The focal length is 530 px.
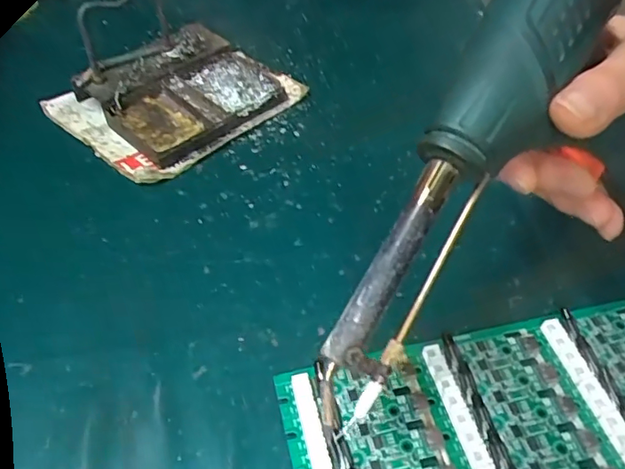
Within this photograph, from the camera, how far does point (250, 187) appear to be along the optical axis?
0.331 m

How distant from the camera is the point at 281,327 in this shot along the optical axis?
10.45 inches

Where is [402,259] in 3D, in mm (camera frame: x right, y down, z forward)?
(32, 9, 190)

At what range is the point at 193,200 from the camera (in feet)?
1.056

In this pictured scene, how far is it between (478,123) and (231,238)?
16.2 cm

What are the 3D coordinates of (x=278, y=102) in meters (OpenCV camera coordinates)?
(-0.024, -0.094, 0.377)

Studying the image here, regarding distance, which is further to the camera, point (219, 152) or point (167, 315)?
point (219, 152)

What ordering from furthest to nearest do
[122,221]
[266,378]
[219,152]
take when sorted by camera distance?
[219,152]
[122,221]
[266,378]

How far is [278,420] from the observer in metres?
0.232

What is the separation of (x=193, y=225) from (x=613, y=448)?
0.235m

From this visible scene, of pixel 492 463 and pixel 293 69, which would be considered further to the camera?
pixel 293 69

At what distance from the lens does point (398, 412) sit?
0.765 feet

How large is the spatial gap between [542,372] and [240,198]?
0.191m

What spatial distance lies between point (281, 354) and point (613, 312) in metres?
0.170

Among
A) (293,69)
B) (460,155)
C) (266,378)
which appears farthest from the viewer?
(293,69)

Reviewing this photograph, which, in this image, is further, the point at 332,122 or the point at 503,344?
the point at 332,122

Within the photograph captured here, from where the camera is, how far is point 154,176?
1.071ft

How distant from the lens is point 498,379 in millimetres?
244

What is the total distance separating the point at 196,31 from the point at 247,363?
0.893 feet

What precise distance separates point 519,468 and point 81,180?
0.285m

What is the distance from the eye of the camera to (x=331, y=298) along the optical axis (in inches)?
10.95

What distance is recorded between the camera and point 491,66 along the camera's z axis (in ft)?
0.630

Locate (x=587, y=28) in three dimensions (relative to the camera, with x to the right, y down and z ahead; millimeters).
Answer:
(98, -73, 189)
